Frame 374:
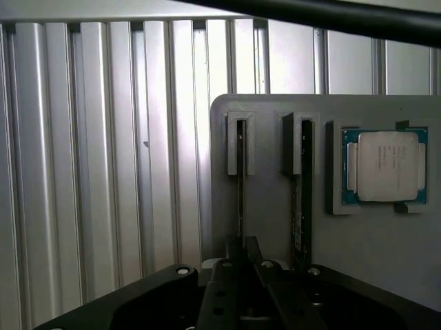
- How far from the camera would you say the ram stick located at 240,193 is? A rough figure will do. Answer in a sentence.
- It's roughly 17 cm from the lens.
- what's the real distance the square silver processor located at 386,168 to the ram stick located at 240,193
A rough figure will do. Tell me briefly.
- Estimated: 9 cm.
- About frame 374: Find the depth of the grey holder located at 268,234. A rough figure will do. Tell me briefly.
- Roughly 17 cm from the viewpoint.
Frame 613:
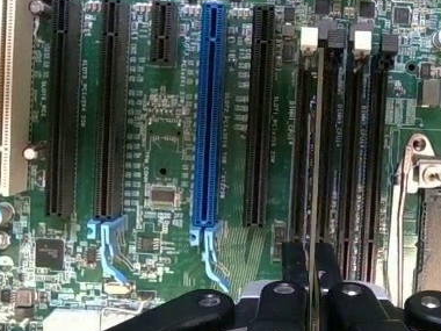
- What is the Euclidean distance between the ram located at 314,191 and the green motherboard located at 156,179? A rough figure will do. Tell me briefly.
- Roughly 7 cm.
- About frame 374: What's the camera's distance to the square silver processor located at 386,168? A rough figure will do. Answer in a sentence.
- I'd estimate 16 cm.
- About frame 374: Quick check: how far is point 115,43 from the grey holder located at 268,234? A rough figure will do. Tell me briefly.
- About 16 cm, straight-line.
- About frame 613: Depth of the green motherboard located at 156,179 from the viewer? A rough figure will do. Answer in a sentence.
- It's 20 cm away.
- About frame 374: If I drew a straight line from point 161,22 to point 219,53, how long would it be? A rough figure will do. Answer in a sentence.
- It's about 4 cm.
